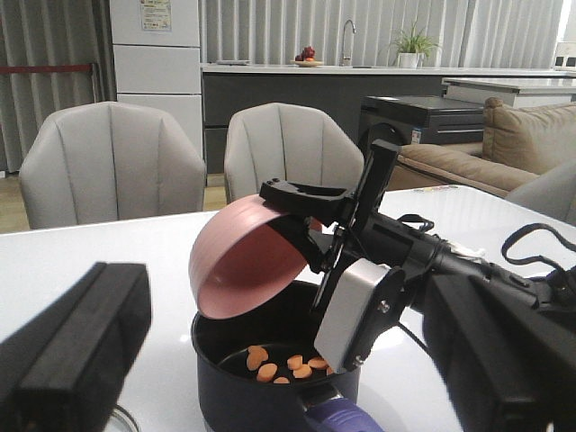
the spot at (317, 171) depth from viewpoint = 147.7 cm
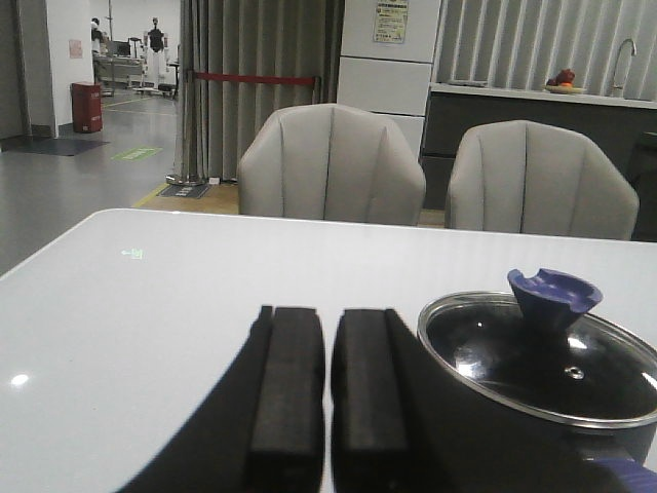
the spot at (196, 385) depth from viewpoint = 42.5 cm
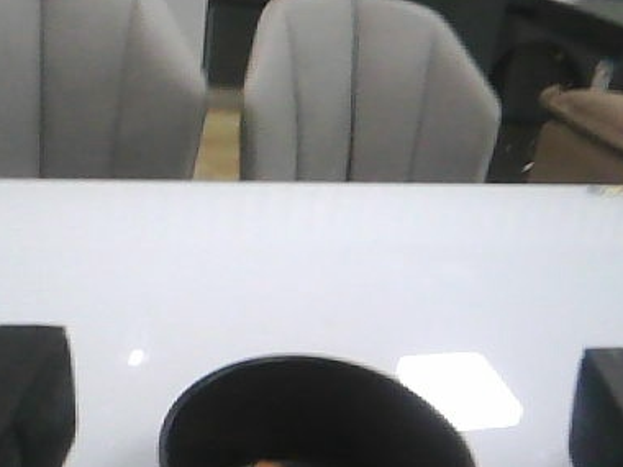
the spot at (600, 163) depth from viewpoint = 178.1 cm
